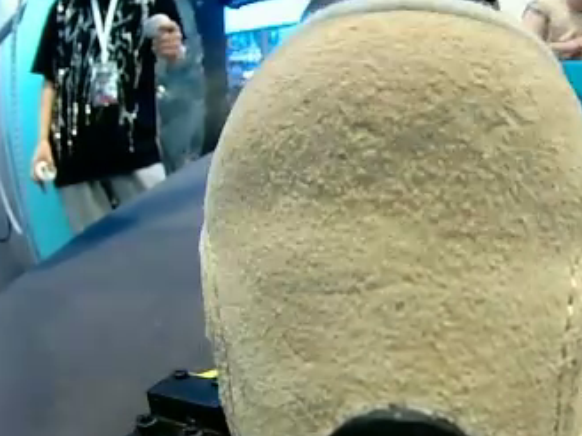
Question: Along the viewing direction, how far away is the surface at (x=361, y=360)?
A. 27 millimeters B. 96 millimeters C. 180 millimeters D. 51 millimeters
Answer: D

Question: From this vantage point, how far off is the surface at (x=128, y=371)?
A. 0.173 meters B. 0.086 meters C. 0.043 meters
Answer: A

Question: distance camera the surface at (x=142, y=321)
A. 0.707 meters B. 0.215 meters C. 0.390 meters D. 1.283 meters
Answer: B

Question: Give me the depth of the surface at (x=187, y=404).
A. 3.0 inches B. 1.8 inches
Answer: A

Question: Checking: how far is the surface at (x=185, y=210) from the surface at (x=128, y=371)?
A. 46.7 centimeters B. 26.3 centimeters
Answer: B

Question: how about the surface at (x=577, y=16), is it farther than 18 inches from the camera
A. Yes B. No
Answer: A

